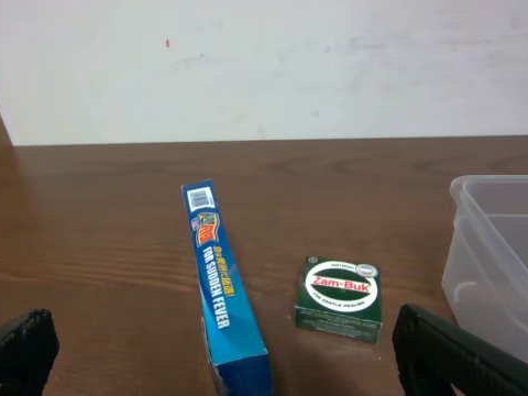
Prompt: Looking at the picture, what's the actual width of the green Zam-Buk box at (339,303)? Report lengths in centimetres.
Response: Best guess: 6.0 cm.

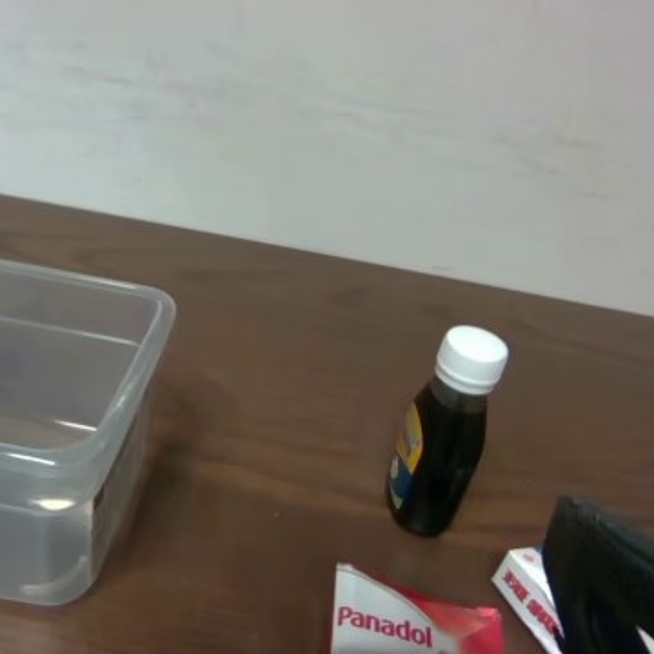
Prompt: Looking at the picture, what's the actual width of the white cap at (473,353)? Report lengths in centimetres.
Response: Best guess: 2.9 cm.

